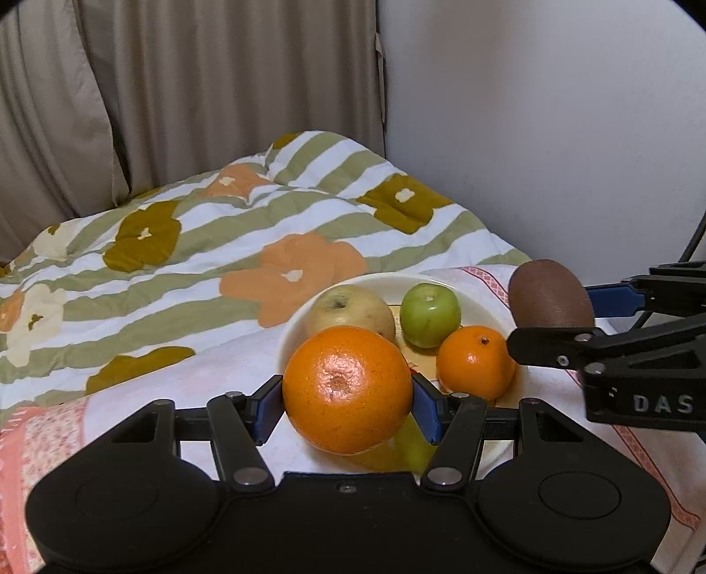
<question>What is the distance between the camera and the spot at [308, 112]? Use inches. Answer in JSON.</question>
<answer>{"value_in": 45.3}</answer>
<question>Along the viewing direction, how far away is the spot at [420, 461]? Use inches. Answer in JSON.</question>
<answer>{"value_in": 7.3}</answer>
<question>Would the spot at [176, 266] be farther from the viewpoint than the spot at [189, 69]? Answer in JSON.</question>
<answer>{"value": false}</answer>
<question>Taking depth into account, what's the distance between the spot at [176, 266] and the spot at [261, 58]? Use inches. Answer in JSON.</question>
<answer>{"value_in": 32.9}</answer>
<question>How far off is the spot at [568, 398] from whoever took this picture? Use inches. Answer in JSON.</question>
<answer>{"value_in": 9.5}</answer>
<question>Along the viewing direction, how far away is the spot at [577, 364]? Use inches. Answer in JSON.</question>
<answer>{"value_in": 4.1}</answer>
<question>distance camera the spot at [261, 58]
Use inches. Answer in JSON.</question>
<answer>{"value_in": 35.7}</answer>
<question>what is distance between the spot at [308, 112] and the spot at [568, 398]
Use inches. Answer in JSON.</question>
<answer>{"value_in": 51.3}</answer>
